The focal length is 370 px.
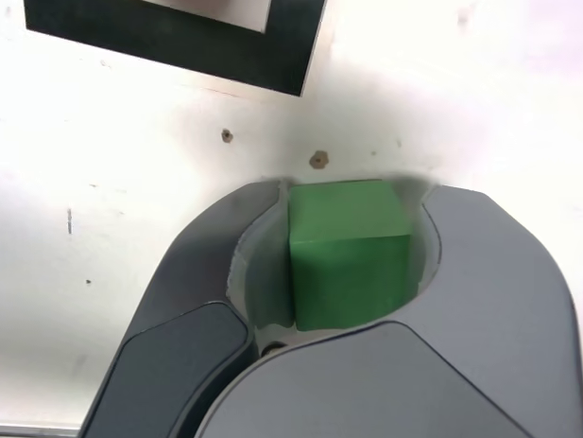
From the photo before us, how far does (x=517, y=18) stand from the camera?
12.9cm

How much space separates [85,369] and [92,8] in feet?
0.605

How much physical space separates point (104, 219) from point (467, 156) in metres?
0.158

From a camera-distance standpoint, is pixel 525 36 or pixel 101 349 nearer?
pixel 525 36

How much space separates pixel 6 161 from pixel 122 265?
0.063 metres

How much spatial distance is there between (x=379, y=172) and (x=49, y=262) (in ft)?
0.512

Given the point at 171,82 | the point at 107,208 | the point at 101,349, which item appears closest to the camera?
the point at 171,82

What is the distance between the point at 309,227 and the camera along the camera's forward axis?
0.395 feet

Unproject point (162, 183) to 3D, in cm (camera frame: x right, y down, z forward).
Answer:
(-5.4, -1.5, 15.4)

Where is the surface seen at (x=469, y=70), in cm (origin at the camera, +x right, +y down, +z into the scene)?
(6.6, -5.5, 13.7)

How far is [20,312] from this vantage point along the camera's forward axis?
7.27 inches

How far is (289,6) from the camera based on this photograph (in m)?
0.124

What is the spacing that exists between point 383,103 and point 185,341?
11.3 centimetres

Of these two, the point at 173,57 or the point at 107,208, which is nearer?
the point at 173,57

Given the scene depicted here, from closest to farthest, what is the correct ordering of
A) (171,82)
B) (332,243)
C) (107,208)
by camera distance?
(332,243)
(171,82)
(107,208)

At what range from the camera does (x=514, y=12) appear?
0.128 m

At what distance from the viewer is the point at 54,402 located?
0.220 meters

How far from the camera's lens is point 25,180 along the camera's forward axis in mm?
150

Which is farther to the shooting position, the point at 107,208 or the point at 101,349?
the point at 101,349

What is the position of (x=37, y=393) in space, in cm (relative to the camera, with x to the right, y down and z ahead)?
(-15.1, 10.3, 21.5)

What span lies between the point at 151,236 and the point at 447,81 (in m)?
0.138

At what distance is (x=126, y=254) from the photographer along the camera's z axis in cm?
17.0

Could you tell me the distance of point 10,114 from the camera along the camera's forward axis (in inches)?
5.41
